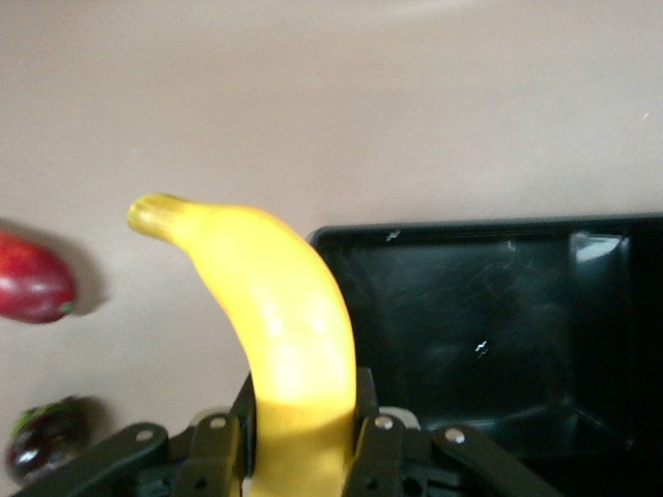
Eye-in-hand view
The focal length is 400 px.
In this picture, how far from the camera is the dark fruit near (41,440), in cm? 32.2
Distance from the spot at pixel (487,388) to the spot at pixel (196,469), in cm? 35.5
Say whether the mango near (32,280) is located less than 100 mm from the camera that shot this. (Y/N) N
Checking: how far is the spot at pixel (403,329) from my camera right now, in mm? 380
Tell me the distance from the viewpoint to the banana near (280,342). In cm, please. 12.7
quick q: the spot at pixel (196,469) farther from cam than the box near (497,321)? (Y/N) N
